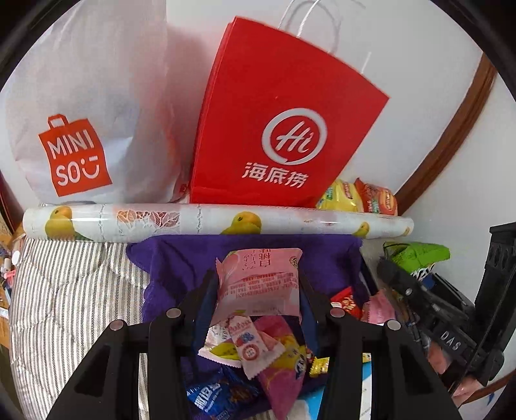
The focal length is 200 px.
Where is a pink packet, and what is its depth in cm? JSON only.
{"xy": [258, 281], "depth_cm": 10.4}
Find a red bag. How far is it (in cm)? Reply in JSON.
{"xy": [277, 129], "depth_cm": 21.2}
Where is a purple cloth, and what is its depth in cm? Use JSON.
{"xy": [180, 258], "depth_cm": 22.2}
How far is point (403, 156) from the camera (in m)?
0.45
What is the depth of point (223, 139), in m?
0.21
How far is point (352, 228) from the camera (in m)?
0.34
